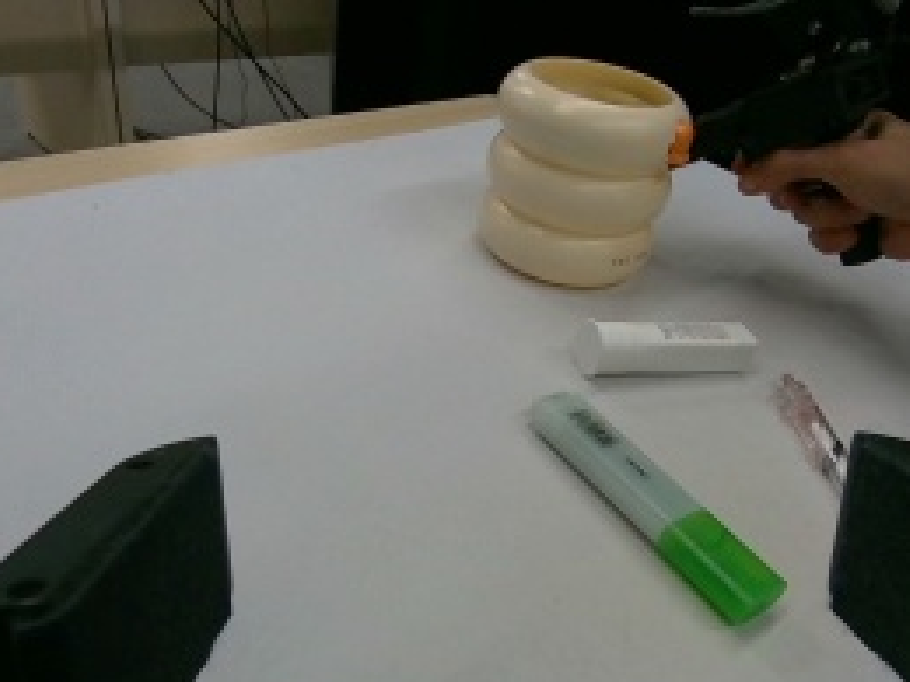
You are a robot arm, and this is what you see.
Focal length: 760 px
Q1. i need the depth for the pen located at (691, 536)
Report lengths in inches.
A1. 10.5

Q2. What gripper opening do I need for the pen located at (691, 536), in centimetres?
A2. 2.4

